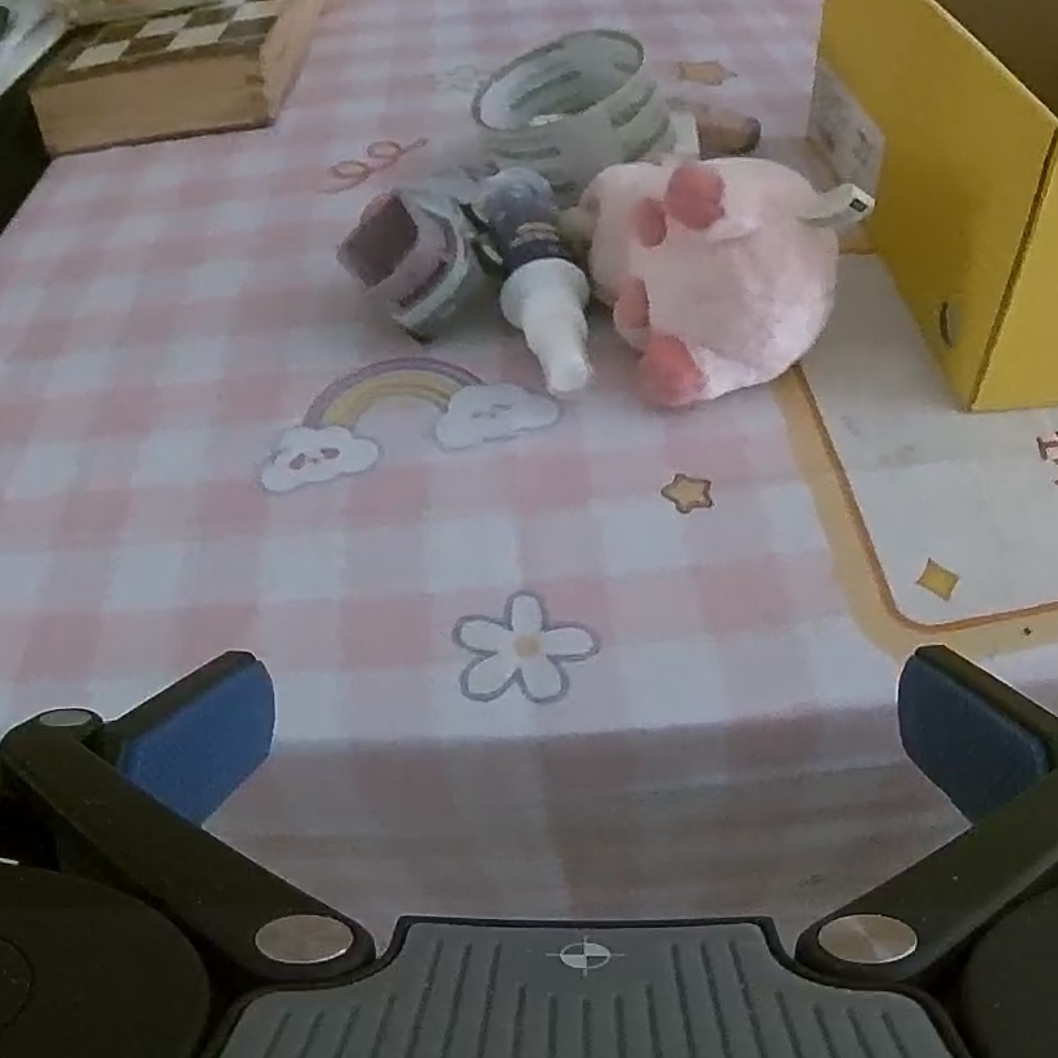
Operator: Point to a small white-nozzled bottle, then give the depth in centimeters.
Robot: [542, 299], 34.5 cm
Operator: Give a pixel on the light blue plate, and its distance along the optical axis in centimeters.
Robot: I can't answer that: there isn't a light blue plate in the photo.
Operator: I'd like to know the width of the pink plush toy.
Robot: 9.3 cm
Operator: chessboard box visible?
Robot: Yes
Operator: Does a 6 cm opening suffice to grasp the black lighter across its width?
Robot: I can't see the black lighter here.
